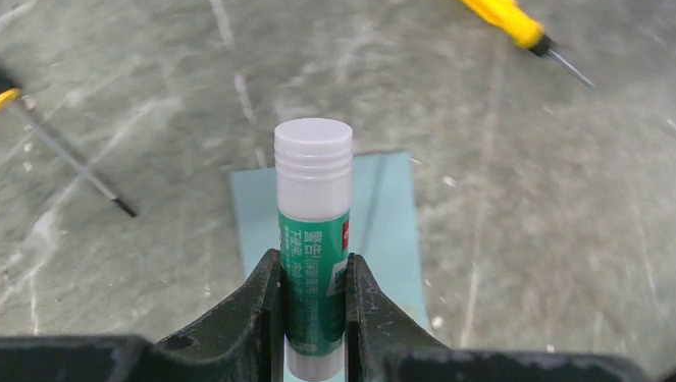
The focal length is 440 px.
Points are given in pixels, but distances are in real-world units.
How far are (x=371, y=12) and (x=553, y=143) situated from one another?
0.164 metres

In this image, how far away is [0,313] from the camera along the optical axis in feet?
0.687

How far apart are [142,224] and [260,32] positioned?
123 mm

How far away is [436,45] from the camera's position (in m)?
0.287

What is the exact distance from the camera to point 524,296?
0.318 meters

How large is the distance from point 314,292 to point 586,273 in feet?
0.989

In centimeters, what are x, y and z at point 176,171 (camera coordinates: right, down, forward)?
(-8.6, -1.0, 23.5)

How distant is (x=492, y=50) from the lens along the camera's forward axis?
11.89 inches

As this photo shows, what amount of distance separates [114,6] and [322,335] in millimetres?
217

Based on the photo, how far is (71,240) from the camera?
21.9 cm

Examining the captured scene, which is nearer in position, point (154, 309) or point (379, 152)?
point (154, 309)

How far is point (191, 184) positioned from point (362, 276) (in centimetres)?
15.3

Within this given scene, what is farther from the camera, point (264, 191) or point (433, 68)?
point (433, 68)

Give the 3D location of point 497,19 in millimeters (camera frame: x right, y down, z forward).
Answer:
(104, -112, 290)

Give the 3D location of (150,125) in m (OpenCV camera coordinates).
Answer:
(-0.098, -0.034, 0.230)

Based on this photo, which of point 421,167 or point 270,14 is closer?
point 270,14

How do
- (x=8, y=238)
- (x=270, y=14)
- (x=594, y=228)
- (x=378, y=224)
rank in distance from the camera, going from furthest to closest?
(x=594, y=228) > (x=378, y=224) > (x=270, y=14) > (x=8, y=238)

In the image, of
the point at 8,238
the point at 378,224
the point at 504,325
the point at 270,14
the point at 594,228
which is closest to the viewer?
the point at 8,238

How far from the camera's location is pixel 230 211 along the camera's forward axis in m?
0.245

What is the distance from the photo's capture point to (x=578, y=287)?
0.335 meters

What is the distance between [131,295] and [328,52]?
0.175m

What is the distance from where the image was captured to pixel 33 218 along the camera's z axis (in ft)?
0.700

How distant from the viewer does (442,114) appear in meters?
0.290
